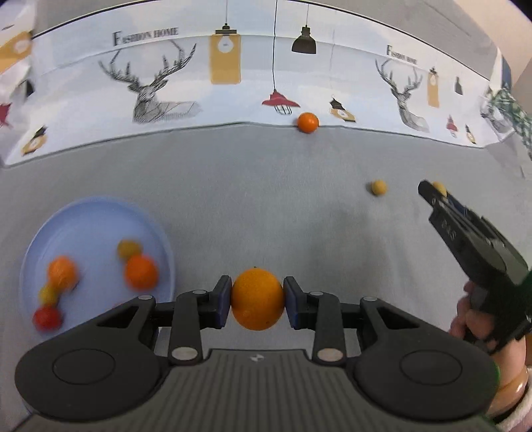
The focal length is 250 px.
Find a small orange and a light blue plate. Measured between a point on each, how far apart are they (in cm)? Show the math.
Small orange: at (308, 122), depth ≈ 39.2 cm
Light blue plate: at (93, 216), depth ≈ 25.0 cm
Gap in the image plane ≈ 32.6 cm
Depth gap = 39.2 − 25.0 = 14.2 cm
Distance = √(gap in the image plane² + depth gap²) = √(32.6² + 14.2²) = 35.6 cm
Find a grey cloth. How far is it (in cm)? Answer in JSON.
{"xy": [266, 199], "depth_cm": 32.5}
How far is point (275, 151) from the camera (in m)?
0.372
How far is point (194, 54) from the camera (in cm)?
38.0
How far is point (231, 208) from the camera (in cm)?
30.9
